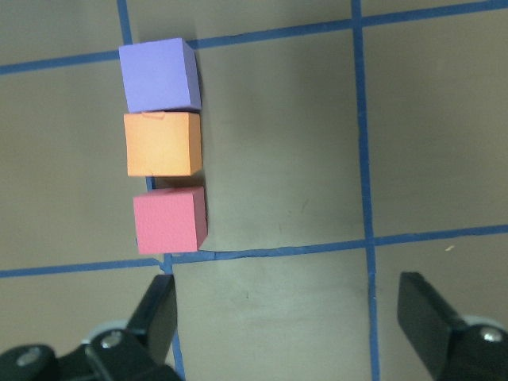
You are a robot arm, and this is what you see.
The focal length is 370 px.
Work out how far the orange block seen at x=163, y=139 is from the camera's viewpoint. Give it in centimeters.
35 cm

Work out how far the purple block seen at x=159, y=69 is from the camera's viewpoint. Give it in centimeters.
33 cm

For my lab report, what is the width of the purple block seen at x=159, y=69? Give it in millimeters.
71 mm

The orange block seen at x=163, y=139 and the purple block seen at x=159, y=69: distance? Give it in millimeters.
63 mm

